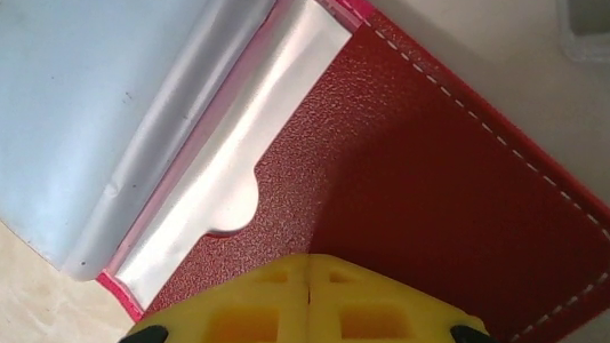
required gripper move to reach the red card holder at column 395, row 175: 1 inch to the right, 1 inch up, 0 inches forward.
